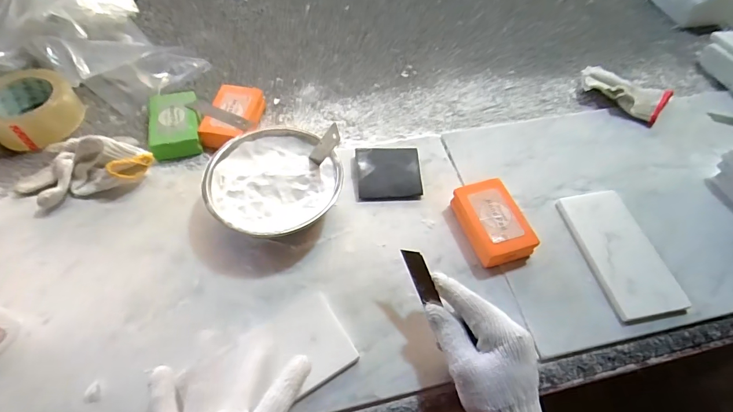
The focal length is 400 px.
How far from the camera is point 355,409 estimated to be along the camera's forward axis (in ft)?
1.190

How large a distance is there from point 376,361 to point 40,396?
30.2cm

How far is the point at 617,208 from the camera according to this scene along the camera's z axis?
0.483 metres

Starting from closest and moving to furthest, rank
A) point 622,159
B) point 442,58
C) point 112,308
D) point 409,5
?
point 112,308 < point 622,159 < point 442,58 < point 409,5

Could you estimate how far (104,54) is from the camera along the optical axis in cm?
60.6

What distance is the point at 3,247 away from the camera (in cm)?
43.7

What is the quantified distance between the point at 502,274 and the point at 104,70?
628 millimetres

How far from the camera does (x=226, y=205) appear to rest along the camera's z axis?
42.4cm

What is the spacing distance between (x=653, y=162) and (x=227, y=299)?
0.571 m

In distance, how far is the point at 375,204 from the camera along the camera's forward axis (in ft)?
1.596

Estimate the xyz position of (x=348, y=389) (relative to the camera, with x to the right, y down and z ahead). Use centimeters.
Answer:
(-1.6, 16.8, 36.8)

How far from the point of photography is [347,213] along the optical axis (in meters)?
0.473

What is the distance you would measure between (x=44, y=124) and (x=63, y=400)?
347 millimetres

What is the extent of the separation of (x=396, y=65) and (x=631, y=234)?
1.387ft

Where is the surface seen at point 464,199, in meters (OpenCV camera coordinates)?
(0.111, -0.007, 0.457)

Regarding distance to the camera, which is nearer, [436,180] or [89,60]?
[436,180]

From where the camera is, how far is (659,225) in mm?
477

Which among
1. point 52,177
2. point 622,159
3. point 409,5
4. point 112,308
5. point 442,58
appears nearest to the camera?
point 112,308

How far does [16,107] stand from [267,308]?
18.68 inches

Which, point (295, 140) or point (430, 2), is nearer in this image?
point (295, 140)

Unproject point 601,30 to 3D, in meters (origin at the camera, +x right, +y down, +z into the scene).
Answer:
(0.444, -0.331, 0.758)

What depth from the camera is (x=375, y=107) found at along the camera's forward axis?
602mm
